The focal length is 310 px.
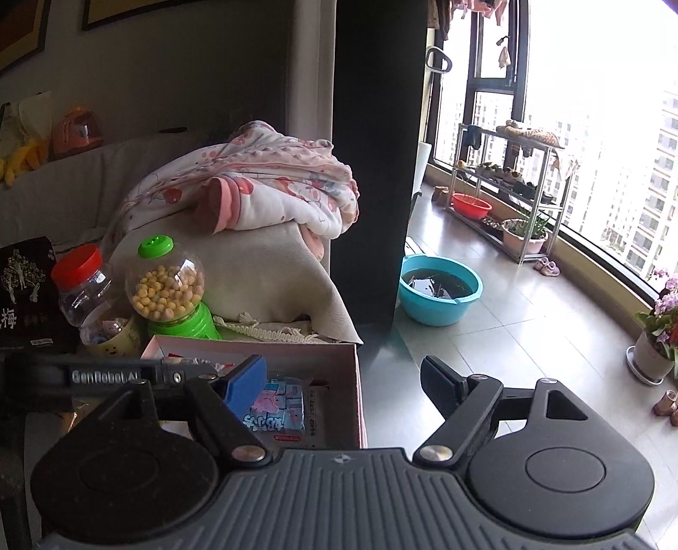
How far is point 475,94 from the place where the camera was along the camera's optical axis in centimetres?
240.8

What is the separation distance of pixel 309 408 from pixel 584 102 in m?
2.386

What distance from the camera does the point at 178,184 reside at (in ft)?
1.210

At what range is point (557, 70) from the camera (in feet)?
4.987

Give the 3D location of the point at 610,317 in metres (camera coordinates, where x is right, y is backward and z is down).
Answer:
(1.551, -1.316, 0.228)

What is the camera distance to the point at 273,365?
0.272 meters

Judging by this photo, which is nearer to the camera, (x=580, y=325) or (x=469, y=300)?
(x=469, y=300)

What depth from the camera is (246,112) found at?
956 mm

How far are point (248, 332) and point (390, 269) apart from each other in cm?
81.4

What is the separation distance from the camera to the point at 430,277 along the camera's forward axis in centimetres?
141.8

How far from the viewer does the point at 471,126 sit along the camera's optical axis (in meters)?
2.073

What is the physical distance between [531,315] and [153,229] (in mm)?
1547

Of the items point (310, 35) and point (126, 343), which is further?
point (310, 35)

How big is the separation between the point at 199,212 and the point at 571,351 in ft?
4.856

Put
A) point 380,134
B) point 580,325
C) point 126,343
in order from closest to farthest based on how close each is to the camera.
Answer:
point 126,343 < point 380,134 < point 580,325

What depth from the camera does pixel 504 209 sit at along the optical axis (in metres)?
2.213

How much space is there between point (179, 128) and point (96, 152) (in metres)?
0.293

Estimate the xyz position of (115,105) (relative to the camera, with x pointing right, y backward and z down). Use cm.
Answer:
(-79.0, -80.0, -60.9)

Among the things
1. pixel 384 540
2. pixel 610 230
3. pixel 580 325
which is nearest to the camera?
pixel 384 540

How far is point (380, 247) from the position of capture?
105.5cm

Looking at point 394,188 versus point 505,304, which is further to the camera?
point 505,304

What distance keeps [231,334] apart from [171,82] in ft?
3.209

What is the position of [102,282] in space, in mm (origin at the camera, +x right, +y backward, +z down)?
(-240, -259, 5)
